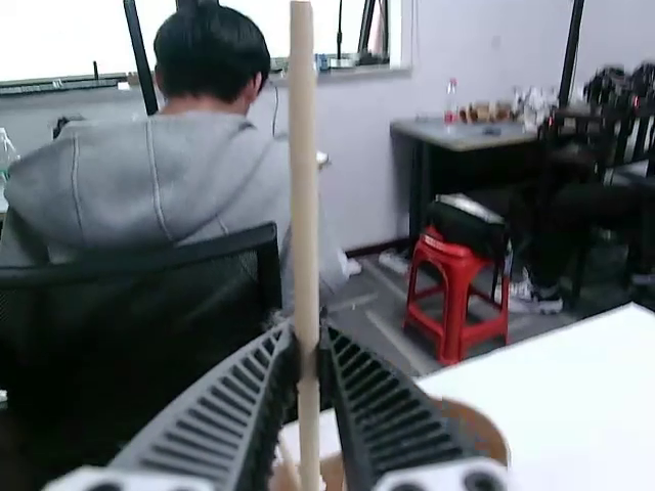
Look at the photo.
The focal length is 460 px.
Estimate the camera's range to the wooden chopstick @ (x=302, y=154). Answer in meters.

About 0.11 m

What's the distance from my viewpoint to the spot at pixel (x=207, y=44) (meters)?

About 0.73 m

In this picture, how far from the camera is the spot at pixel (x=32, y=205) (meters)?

About 0.65 m

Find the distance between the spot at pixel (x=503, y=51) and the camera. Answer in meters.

About 2.93 m

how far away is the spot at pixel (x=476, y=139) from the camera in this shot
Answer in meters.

About 2.39 m

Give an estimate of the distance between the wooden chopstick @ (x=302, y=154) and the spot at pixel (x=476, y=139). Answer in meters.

About 2.46 m

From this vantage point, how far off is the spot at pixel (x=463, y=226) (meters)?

About 1.83 m

